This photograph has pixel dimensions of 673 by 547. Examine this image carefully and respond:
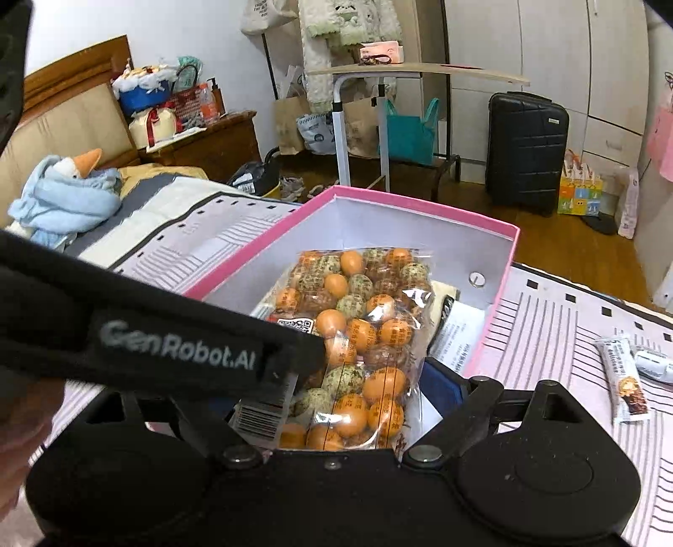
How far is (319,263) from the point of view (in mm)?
177

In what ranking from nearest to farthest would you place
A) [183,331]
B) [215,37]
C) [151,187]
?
[183,331], [151,187], [215,37]

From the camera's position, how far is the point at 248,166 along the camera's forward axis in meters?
1.110

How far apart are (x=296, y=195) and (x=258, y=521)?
1.551 metres

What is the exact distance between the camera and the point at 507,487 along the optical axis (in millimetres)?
43

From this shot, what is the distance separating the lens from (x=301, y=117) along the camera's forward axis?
55.68 inches

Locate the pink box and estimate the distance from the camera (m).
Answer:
[420, 206], 0.289 m

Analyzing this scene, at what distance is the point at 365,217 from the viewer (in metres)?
0.339

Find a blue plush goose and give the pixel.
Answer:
[63, 193]

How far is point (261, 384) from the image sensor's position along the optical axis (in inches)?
3.14

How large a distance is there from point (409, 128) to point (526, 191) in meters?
0.604

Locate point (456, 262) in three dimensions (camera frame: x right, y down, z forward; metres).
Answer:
(0.127, -0.031, 0.303)

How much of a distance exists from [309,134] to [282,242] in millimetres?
1377

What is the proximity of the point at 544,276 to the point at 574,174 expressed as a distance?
124.3 cm

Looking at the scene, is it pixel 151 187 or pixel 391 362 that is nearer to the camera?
pixel 391 362

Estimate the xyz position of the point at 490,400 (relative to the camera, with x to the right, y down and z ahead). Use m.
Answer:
(0.045, 0.031, 0.078)

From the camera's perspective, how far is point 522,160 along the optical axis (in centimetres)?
109.4

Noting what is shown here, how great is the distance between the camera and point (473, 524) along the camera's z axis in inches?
1.50

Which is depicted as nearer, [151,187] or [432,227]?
[432,227]
